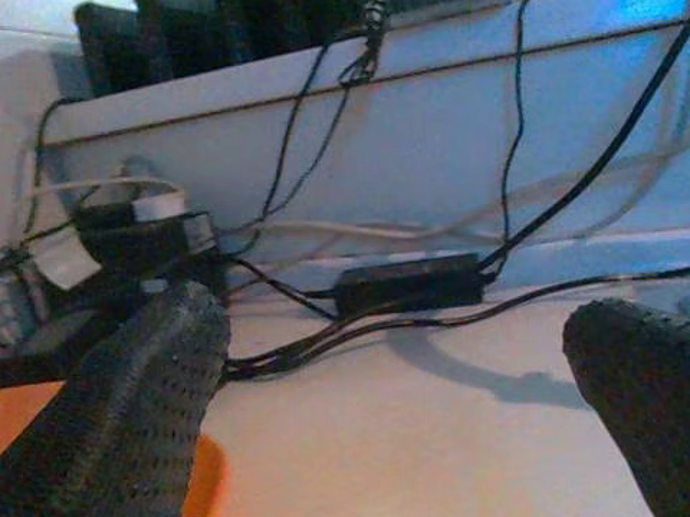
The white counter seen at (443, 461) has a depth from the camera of 0.29 meters.
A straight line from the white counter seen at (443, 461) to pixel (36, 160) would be 0.53 meters long.
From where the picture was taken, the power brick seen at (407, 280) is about 0.50 meters away.
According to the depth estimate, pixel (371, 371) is 0.40 meters from the camera.
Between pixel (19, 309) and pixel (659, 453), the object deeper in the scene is pixel (19, 309).
